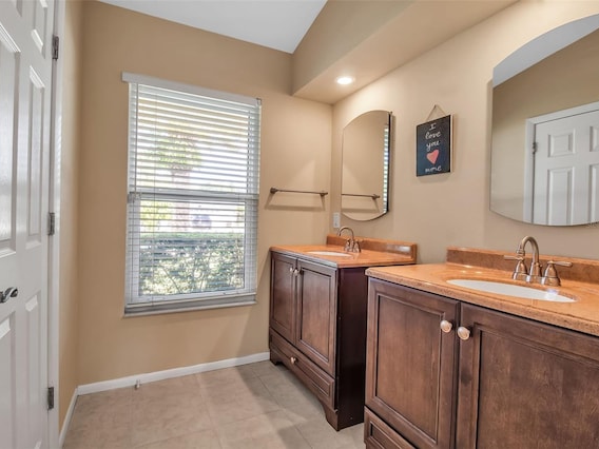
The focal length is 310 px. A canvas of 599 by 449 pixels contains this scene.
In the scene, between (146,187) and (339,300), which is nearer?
(339,300)

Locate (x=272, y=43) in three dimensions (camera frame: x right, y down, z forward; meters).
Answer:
(-0.22, -1.48, 2.55)

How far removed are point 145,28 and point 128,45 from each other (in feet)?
0.58

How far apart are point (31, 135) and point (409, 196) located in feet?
6.46

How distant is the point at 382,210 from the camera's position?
2281 mm

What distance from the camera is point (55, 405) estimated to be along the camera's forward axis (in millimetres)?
1402

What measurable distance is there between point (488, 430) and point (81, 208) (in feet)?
7.64

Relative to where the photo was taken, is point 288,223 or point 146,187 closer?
point 146,187

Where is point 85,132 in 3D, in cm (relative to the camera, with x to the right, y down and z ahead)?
(-138, -60, 196)

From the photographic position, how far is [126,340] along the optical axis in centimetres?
212

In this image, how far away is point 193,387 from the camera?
2.13 metres

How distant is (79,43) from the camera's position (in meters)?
1.84

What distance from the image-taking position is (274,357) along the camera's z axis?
2.51 meters

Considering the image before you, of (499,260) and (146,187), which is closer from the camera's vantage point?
(499,260)

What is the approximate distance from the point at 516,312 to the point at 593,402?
24cm

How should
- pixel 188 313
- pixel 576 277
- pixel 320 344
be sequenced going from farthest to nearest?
pixel 188 313 > pixel 320 344 > pixel 576 277

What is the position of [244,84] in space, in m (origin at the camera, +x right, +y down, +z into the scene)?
(-0.44, -1.11, 2.48)

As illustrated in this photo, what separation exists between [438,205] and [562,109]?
2.31ft

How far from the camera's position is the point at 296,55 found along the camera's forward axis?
103 inches

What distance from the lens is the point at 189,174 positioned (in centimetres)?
228

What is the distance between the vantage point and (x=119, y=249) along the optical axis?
2079 mm

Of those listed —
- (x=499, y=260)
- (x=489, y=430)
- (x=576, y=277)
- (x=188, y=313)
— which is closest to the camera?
(x=489, y=430)

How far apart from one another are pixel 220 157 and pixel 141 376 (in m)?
1.69
